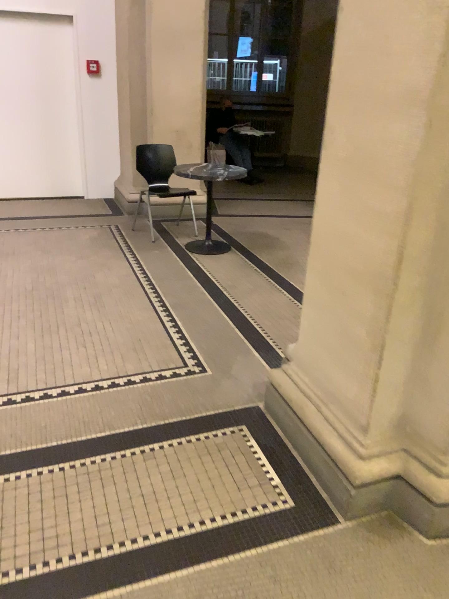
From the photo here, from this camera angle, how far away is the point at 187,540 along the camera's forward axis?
1.67 m

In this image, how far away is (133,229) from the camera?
4.99 m

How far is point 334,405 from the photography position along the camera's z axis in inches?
76.9

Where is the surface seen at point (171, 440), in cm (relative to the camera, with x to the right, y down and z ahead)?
(-23, 63, 213)

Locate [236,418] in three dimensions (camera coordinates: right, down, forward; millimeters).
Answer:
(58, 577, 2279)

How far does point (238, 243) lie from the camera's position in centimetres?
475

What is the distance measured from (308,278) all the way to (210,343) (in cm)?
105

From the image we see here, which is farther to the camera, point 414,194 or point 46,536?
point 46,536

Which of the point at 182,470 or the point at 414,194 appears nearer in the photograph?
the point at 414,194

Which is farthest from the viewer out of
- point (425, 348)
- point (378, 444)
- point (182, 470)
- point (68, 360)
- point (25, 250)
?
point (25, 250)

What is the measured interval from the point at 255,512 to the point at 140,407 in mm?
781

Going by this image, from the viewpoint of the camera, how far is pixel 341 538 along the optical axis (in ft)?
5.66

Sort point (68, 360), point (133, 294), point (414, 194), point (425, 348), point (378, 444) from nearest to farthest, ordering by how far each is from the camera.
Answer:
point (414, 194) → point (425, 348) → point (378, 444) → point (68, 360) → point (133, 294)

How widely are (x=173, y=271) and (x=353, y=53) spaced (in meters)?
2.57

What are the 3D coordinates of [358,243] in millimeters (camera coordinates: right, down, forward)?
(461, -170, 1706)

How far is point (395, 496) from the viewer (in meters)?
1.80

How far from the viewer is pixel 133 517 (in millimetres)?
1751

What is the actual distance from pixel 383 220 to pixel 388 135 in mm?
254

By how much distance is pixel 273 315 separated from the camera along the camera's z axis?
3.31 meters

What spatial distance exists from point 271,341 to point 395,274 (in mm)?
1459

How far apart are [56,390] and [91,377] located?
0.64 feet

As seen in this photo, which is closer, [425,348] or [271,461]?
[425,348]

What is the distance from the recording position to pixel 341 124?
68.0 inches
